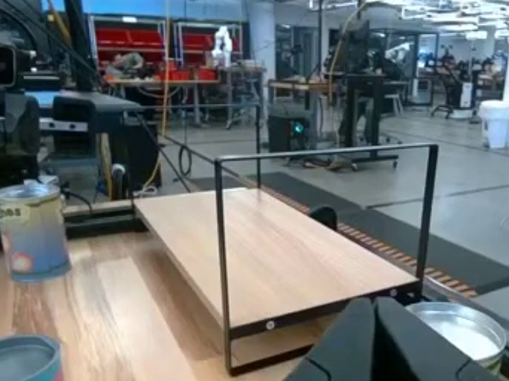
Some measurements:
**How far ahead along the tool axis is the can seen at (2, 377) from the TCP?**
About 16.9 centimetres.

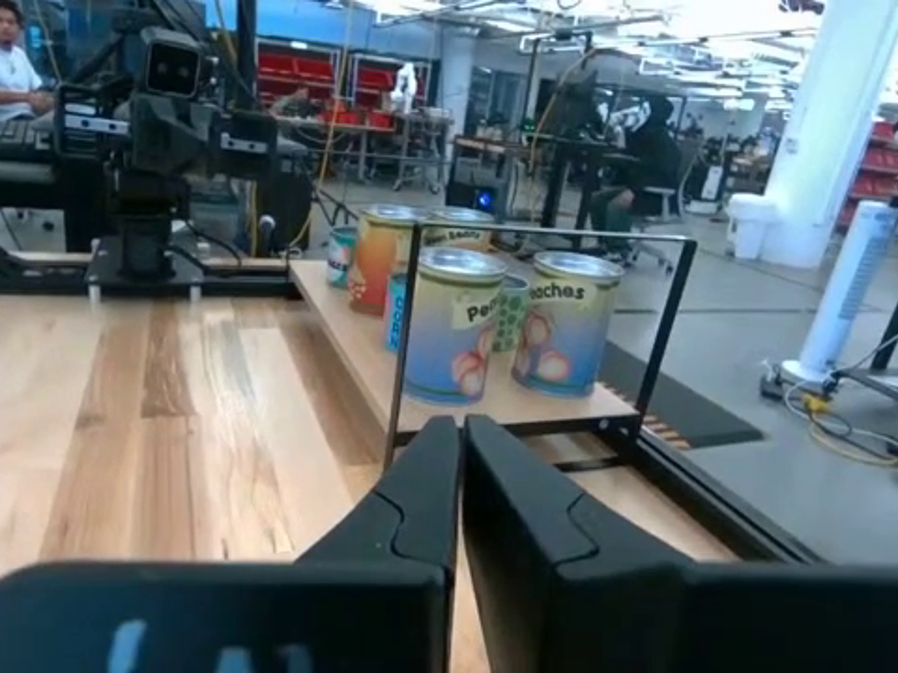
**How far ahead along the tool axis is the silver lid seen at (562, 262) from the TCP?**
About 36.1 centimetres.

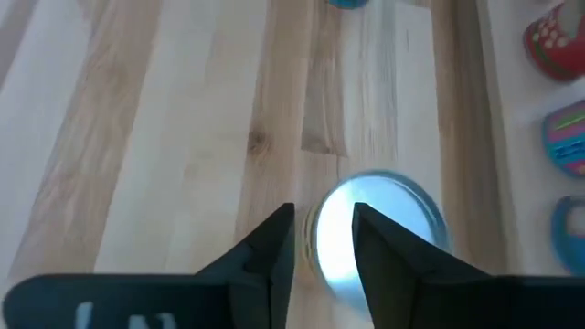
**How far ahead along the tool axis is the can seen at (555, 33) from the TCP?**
About 17.8 centimetres.

